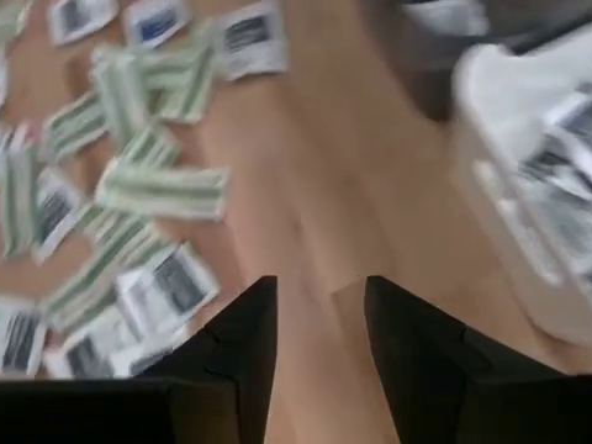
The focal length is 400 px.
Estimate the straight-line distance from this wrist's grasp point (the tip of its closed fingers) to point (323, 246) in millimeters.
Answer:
126

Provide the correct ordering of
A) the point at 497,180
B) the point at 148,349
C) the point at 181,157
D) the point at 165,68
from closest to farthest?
the point at 497,180
the point at 148,349
the point at 181,157
the point at 165,68

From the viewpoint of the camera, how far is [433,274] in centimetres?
21.9

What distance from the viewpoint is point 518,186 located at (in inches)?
5.76

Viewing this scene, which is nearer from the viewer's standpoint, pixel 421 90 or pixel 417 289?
pixel 417 289

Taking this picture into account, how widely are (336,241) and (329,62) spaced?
0.124 metres

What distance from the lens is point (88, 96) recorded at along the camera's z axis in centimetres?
29.4

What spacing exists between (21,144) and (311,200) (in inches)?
8.98

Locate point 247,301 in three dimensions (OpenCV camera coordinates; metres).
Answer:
(-0.011, 0.017, 0.087)

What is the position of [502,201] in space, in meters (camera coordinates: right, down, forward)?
(0.088, -0.009, 0.171)

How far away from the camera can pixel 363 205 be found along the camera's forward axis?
0.237 m

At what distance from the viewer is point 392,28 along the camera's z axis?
26.5 centimetres

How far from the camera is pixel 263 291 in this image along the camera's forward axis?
0.305 ft

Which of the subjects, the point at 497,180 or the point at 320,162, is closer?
the point at 497,180

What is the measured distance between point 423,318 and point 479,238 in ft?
0.528

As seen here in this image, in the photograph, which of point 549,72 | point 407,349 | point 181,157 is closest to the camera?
point 407,349

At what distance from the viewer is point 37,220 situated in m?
0.274

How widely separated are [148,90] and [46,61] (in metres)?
0.109

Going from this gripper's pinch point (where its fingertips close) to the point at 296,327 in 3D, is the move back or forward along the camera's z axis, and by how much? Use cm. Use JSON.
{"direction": "forward", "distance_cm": 11.5}

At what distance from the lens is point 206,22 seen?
0.295 metres

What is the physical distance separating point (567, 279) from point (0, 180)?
0.353m

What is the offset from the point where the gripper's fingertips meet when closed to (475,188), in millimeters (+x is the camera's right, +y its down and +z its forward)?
(79, -35, 86)

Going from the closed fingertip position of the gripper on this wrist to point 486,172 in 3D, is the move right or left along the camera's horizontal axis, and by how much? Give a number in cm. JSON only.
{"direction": "right", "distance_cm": 7.3}

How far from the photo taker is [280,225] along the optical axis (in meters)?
0.243

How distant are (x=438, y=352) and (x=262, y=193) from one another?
7.70 inches

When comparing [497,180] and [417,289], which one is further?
[417,289]

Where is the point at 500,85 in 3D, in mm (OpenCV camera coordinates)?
(96, -64, 187)
